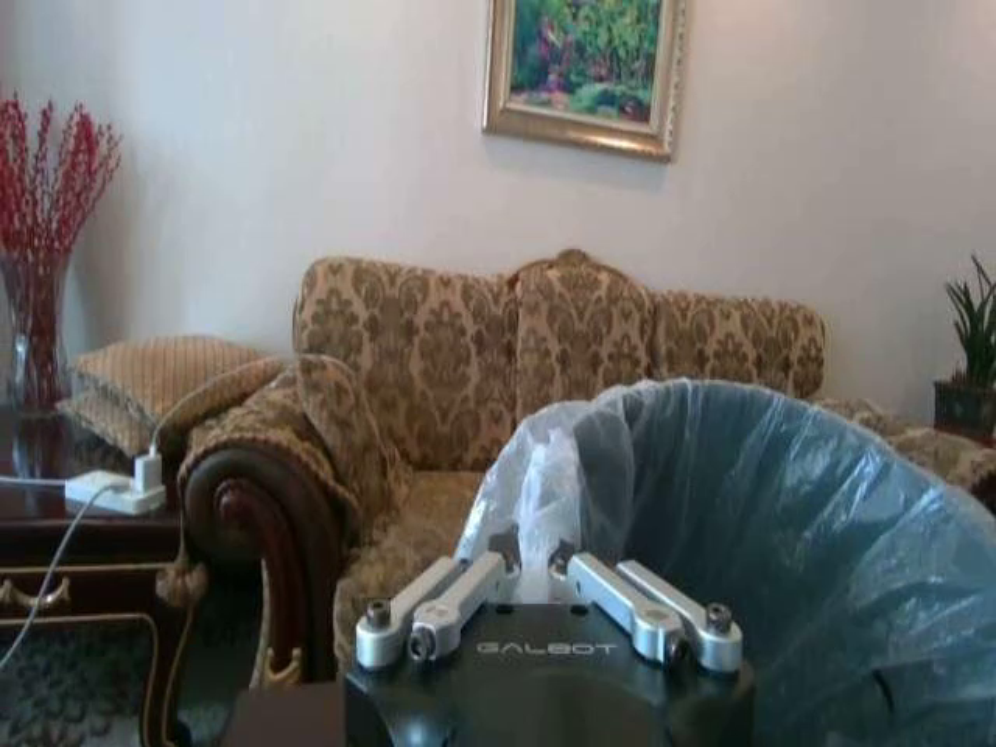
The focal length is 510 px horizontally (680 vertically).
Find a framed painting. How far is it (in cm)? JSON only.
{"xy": [582, 70], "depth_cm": 203.5}
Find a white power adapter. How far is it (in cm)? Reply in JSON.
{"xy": [140, 494], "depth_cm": 115.4}
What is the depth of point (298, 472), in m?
1.137
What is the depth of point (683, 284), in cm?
223.6
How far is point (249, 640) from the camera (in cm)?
155.8
